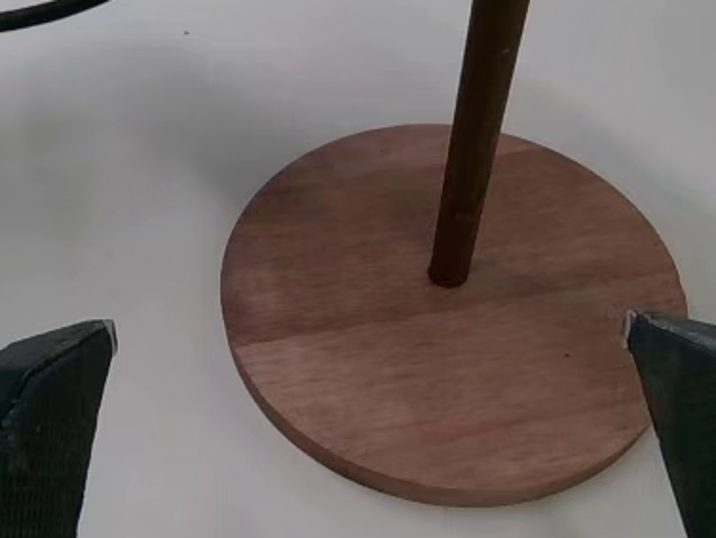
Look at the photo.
Tell me how far into the scene the spot at (492,516) sits, measured from the camera. Use inches.
7.8
What's the distance from my viewpoint to the spot at (240,211)? Use inches.
10.4
the camera and the spot at (135,289) more than 4 inches apart? True or false?
true
How much distance separates the camera from the spot at (471,422)? Use inches.
8.1
Is the spot at (665,31) or the spot at (204,103) the nearer one?
spot at (204,103)
